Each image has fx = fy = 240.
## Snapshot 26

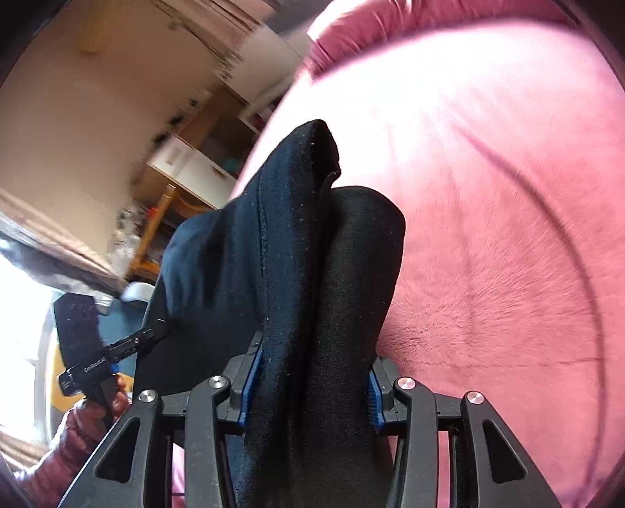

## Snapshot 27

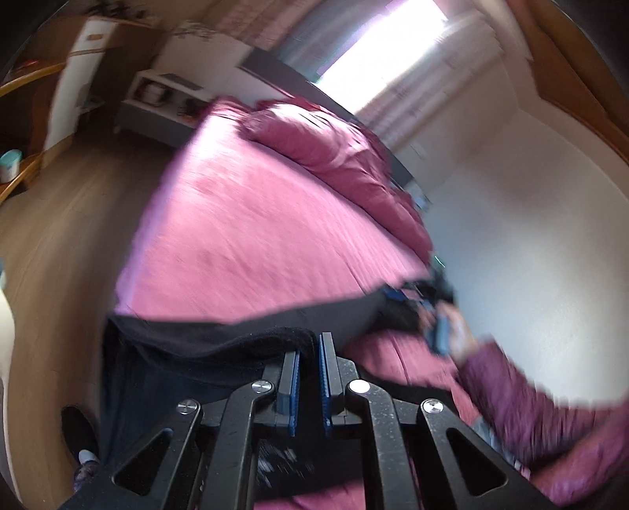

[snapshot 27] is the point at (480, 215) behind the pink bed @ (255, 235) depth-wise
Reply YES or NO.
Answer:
YES
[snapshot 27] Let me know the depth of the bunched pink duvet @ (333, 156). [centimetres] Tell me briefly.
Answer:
107.4 cm from the camera.
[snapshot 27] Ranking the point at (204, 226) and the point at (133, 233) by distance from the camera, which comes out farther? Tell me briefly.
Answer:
Probably the point at (133, 233).
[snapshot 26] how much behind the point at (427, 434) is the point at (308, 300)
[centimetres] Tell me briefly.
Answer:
By about 4.2 cm.
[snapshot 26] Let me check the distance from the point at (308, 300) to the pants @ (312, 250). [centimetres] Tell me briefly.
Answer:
Estimated: 2.0 cm.
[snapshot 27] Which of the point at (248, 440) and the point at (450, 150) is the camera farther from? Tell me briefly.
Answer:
The point at (450, 150) is deeper.
